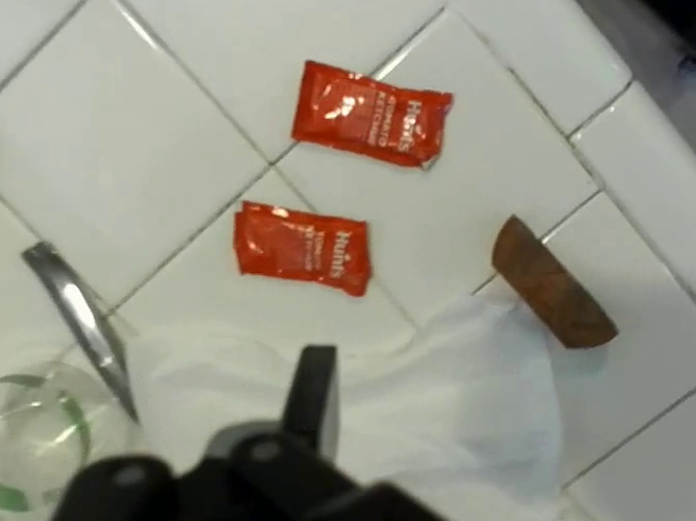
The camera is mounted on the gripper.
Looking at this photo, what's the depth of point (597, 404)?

38.0 centimetres.

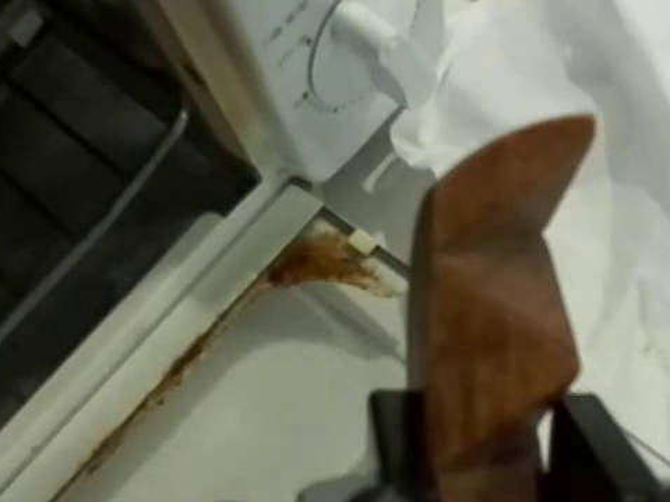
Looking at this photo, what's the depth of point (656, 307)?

29.3 centimetres.

